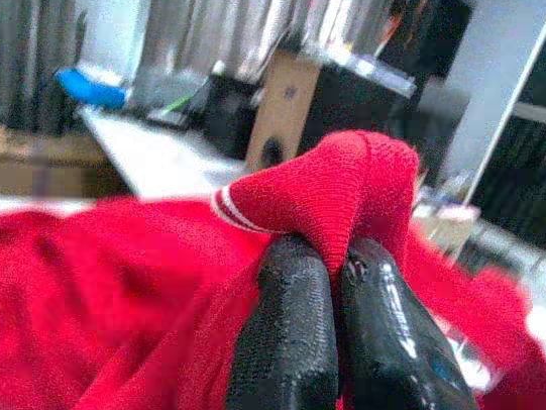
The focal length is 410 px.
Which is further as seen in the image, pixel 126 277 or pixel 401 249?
pixel 126 277

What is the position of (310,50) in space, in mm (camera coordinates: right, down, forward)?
(86, -353, 952)

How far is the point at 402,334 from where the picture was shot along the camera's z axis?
0.196 ft

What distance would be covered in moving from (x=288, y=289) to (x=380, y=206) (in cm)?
3.9

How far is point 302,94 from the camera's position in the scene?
90.9cm

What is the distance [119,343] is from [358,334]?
15.3 cm

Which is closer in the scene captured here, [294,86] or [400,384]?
[400,384]

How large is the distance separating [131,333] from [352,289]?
14.9cm

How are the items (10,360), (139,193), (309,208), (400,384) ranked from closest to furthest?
(400,384) < (309,208) < (10,360) < (139,193)

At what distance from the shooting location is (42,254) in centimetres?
22.2

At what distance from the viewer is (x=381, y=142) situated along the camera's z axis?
0.094 meters

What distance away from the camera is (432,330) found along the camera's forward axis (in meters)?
0.063

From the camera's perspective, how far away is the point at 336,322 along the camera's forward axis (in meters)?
0.072

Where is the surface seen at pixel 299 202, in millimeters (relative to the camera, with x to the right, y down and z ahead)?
(6, 0, 86)

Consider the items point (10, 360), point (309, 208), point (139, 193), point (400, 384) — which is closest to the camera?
point (400, 384)

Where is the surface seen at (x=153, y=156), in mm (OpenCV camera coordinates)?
(-275, -112, 968)

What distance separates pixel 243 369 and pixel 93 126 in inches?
42.91

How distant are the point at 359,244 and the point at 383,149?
0.079 ft

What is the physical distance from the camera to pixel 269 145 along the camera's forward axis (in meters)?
0.976

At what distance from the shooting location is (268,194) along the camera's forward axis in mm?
93

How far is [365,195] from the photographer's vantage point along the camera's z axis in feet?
0.296

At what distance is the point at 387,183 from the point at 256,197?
30 millimetres

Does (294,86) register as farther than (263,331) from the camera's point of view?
Yes
